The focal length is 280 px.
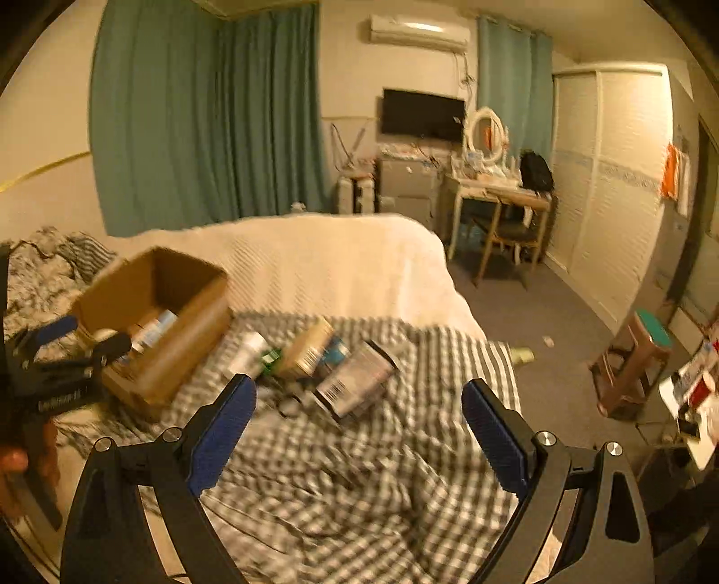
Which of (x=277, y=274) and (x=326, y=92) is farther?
(x=326, y=92)

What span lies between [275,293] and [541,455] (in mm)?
593

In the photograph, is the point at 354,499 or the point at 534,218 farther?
the point at 534,218

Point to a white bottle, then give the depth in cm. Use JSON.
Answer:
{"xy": [247, 351], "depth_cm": 44.8}

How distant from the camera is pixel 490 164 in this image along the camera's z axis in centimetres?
203.9

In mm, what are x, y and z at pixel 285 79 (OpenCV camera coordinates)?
(-639, -1957, 1804)

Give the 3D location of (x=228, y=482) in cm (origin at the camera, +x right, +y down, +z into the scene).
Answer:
(-16.8, 23.4, 27.4)

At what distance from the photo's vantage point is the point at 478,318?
1.60m

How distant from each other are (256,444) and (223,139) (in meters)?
2.63

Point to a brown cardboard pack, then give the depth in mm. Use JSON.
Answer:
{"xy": [310, 344], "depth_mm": 422}

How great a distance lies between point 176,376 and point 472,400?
432 millimetres

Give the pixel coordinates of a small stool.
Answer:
(638, 360)

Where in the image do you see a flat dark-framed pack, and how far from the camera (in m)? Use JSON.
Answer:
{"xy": [360, 380], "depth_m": 0.372}

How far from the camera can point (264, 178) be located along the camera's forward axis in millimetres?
2306

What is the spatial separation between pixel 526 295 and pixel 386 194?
4.346 feet

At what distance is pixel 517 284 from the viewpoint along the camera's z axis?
6.370 ft

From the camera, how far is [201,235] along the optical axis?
0.79 metres

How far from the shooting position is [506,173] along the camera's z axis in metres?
2.03

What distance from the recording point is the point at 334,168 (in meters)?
2.25

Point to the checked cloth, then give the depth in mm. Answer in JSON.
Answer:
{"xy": [360, 485], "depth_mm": 269}

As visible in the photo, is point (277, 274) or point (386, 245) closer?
point (277, 274)

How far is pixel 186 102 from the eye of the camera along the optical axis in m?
1.35

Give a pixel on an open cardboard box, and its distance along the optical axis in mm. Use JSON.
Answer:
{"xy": [180, 355], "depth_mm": 365}
